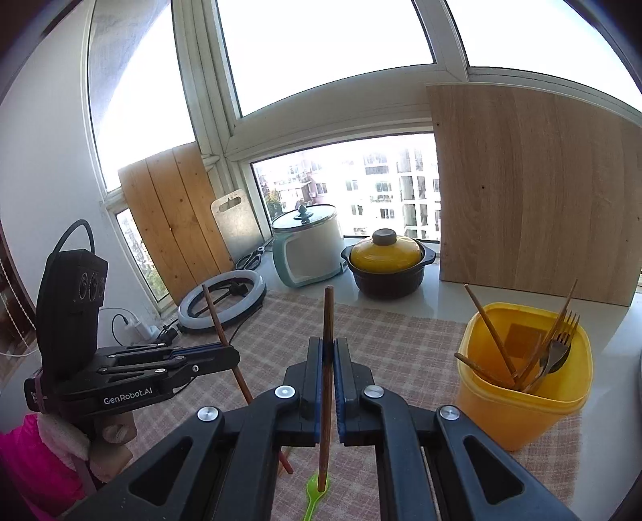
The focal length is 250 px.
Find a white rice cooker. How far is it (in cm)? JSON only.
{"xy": [308, 237], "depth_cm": 54.0}
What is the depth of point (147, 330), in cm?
49.4
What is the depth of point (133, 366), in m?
0.12
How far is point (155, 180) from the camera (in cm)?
52.4
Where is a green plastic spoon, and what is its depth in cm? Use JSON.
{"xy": [311, 487], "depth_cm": 21.1}
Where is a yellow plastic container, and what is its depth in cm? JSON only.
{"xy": [513, 418], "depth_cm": 14.1}
